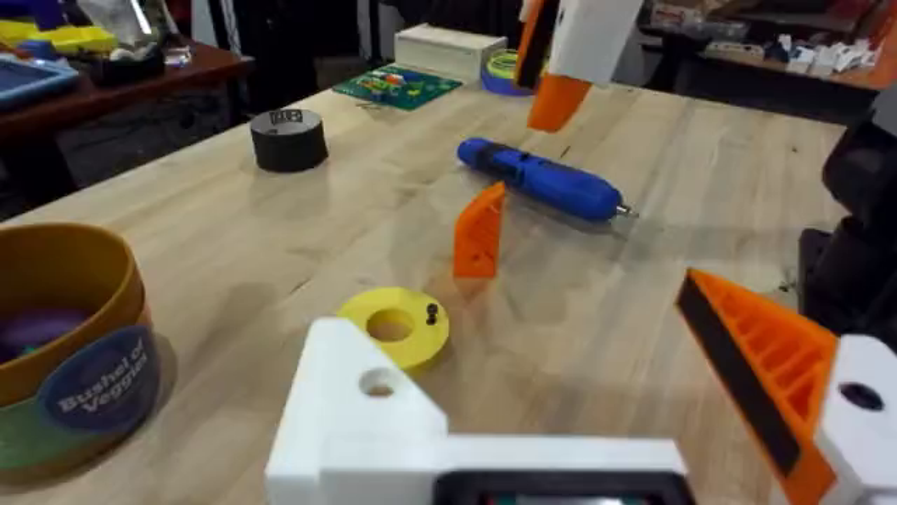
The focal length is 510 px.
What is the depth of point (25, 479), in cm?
28.5
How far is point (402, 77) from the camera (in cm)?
90.7
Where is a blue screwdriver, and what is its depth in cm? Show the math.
Pixel: (571, 190)
Edges: (540, 201), (554, 163)
Apparent size = √((554 - 540)² + (201 - 163)²) = 40 px
Real size ≈ 4.3 cm
Depth = focal length × real size / apparent size = 510 × 4.3 / 40 = 54.8 cm
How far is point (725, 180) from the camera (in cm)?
63.1
